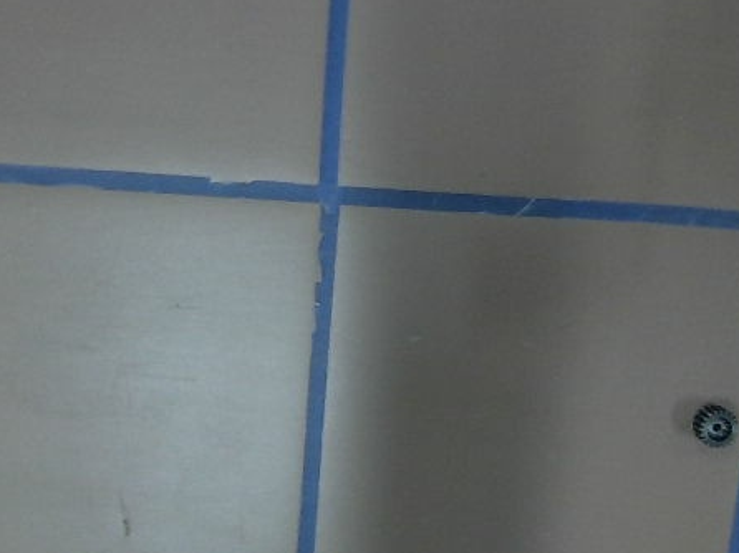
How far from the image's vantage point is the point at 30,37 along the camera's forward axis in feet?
1.320

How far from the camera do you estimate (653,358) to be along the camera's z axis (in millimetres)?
413

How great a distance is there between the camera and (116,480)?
1.403ft

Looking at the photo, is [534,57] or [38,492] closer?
[534,57]

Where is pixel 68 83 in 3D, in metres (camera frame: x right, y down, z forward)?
(-0.156, -0.100, 0.404)

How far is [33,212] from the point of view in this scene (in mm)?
412

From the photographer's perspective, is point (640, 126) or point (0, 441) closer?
point (640, 126)

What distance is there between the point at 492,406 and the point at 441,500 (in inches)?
2.41

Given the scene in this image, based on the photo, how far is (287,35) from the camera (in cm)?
39.9

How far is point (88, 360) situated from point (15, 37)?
17.3cm

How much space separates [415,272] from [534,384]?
9.0 cm

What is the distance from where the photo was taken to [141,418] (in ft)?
1.389

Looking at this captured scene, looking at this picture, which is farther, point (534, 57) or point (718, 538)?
point (718, 538)

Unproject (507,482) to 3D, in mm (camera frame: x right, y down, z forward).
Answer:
(77, 115, 422)

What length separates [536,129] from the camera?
401mm

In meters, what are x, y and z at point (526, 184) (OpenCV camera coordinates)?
(0.082, -0.048, 0.404)

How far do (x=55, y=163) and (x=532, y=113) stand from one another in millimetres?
251

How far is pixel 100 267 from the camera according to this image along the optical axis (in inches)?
16.32

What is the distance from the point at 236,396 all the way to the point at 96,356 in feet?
0.260

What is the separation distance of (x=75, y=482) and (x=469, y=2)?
336mm

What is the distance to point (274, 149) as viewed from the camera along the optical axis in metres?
0.406
